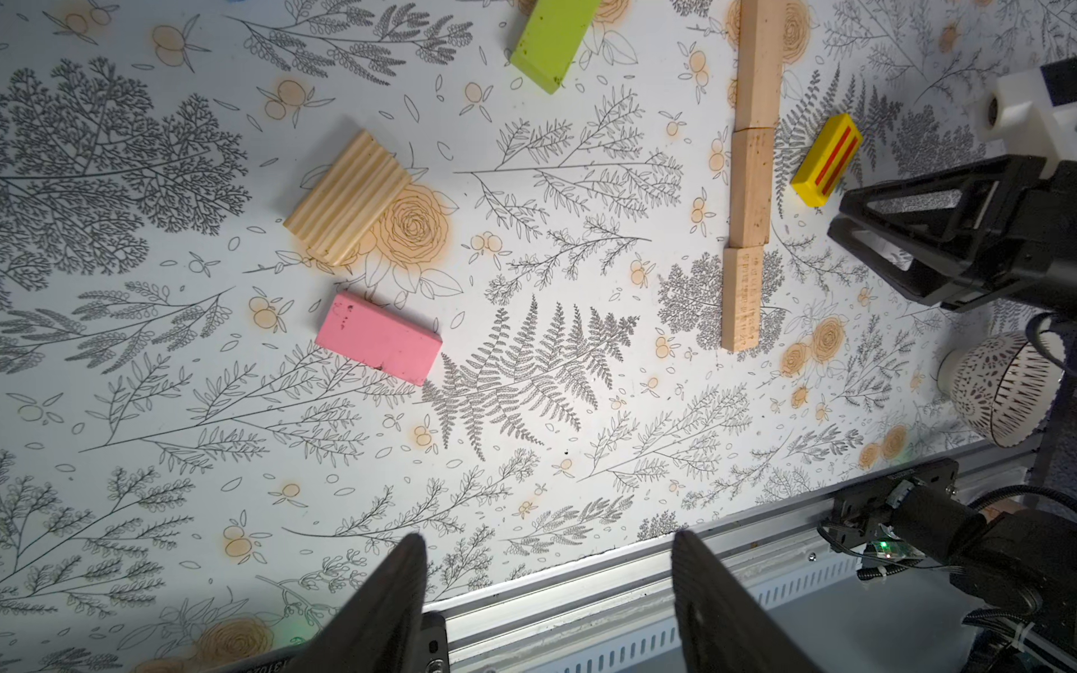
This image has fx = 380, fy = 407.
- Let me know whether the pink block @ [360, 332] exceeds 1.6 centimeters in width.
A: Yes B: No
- A
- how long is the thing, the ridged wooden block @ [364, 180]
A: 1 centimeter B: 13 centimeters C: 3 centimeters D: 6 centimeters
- D
